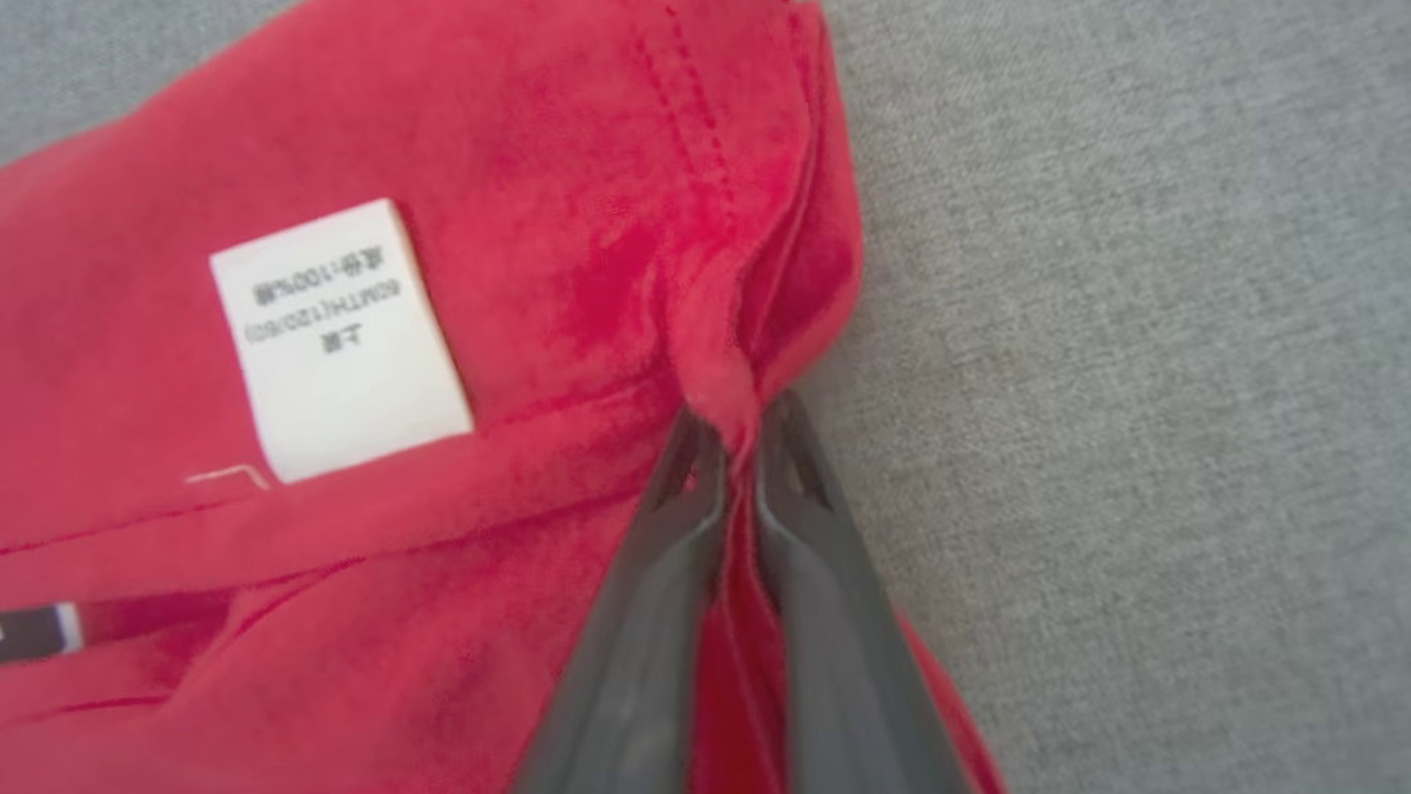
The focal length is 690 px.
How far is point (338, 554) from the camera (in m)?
0.095
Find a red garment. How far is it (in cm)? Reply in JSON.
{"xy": [550, 80], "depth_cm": 8.7}
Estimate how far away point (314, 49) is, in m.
0.087
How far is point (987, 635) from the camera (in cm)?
9.4
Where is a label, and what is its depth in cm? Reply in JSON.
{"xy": [352, 380], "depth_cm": 9.5}
